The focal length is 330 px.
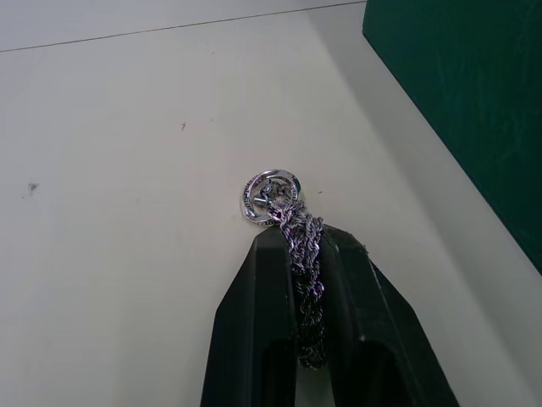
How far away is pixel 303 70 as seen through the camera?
6.24 inches

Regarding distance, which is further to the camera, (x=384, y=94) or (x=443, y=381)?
(x=384, y=94)

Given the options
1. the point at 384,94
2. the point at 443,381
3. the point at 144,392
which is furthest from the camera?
the point at 384,94

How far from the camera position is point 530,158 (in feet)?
0.29

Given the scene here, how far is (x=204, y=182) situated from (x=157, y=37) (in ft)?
0.36

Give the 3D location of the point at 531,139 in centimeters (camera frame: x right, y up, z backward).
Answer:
(6.9, 1.7, -8.7)

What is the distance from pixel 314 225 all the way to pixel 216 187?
44 mm

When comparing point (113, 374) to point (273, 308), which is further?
point (113, 374)

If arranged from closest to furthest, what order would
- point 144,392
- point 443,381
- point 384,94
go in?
point 443,381 < point 144,392 < point 384,94

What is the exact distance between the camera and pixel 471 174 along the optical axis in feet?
0.37

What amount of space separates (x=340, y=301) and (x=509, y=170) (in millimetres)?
71

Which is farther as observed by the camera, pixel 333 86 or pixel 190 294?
pixel 333 86

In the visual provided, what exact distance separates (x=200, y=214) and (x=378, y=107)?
0.09 metres

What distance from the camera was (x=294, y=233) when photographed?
0.09 m

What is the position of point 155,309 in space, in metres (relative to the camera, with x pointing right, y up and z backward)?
(-0.033, -0.031, -0.096)

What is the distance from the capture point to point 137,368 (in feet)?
0.29

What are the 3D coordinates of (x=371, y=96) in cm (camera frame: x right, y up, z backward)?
(4.4, 4.7, -14.5)

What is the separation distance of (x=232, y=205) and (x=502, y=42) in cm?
9.1

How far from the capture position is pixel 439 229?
107mm

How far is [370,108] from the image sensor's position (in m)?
0.14

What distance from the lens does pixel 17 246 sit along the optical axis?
0.362ft

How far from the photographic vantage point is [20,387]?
8.6 centimetres

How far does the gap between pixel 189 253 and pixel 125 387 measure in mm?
39
